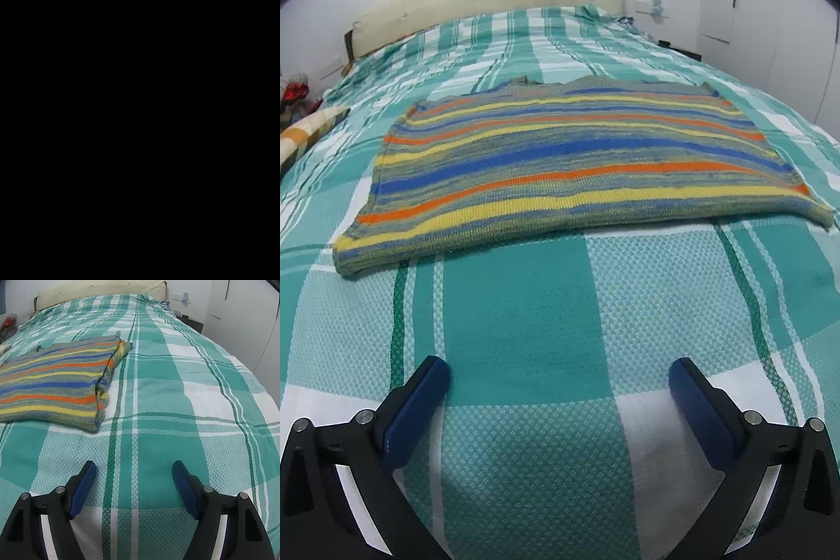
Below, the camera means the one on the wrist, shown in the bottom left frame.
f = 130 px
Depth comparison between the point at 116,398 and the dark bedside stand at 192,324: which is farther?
When the point at 116,398 and the dark bedside stand at 192,324 are compared by camera distance, the farther is the dark bedside stand at 192,324.
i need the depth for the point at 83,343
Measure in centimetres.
The point at 83,343 sits 26.2 centimetres from the camera.
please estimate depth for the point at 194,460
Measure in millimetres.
In this image, the depth of the point at 194,460 is roughly 118 millimetres.
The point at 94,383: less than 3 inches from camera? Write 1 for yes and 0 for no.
0
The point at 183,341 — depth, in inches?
The distance between the lens and the point at 183,341 is 12.5 inches.
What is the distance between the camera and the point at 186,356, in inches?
The point at 186,356 appears at a camera distance of 10.0 inches.
